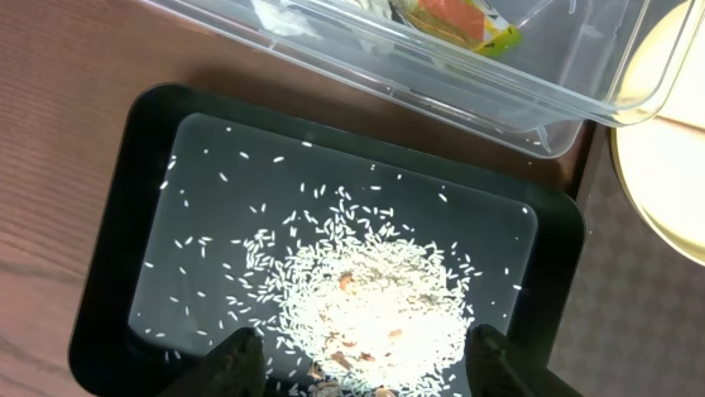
### How far off is the point at [464, 86] from whoever took this picture? Round it. Say it as you would aloud.
ten inches

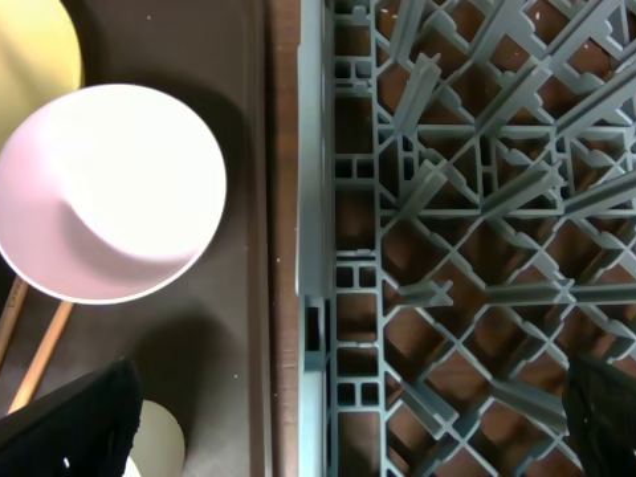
### How far off is the pink bowl located at [106, 192] from whoever took this picture? Round it. Say it as you would aloud.
eleven inches

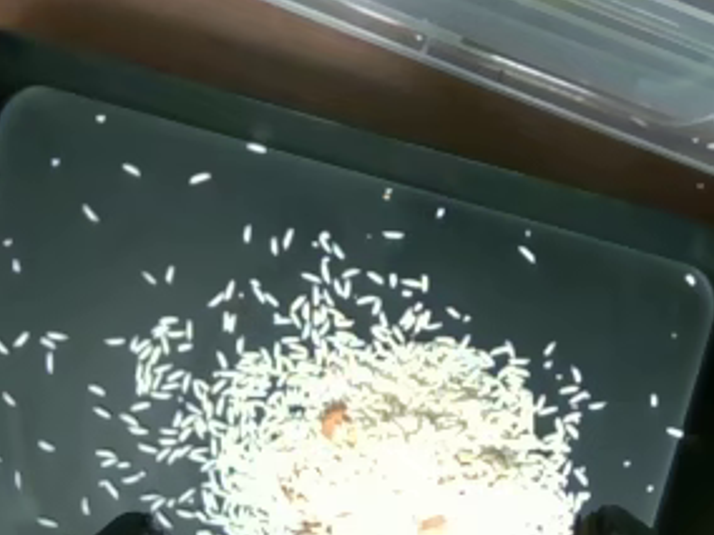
### How far off is the point at [375, 244] from whoever took this picture? Round it. Say it as you would aloud.
eleven inches

